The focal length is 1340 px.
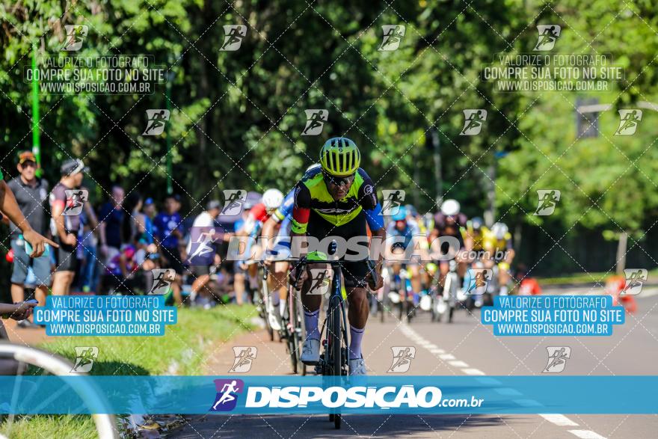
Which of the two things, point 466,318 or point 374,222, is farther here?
point 466,318

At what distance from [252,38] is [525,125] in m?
32.8

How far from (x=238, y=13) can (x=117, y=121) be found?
4994 millimetres

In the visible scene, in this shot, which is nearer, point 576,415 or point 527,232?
point 576,415

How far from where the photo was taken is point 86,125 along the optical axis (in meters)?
16.2

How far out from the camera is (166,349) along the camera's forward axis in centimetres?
1293

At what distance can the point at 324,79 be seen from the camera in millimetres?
26594

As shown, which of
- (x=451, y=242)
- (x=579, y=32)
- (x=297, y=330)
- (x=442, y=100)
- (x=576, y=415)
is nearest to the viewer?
(x=576, y=415)

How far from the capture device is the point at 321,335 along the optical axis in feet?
30.9

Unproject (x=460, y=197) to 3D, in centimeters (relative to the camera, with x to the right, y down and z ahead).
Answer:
(678, -112, 6925)

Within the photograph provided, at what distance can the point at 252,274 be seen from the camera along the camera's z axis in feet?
61.7

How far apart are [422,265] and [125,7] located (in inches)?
274

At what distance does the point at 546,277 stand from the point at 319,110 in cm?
4907

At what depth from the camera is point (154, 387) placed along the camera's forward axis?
34.6 ft

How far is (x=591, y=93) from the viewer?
2366 inches

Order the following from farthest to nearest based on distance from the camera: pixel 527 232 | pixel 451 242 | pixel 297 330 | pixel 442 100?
pixel 527 232, pixel 442 100, pixel 451 242, pixel 297 330

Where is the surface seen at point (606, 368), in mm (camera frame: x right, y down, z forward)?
(2782, 1490, 13414)

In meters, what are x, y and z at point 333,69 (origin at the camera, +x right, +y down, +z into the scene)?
(0.10, -2.95, 26.44)

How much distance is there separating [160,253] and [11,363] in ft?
46.1

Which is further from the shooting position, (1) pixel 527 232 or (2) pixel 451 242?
(1) pixel 527 232

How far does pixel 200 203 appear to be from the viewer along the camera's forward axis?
24234 mm

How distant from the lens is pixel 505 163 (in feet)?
236

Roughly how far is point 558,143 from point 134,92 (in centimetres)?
5381
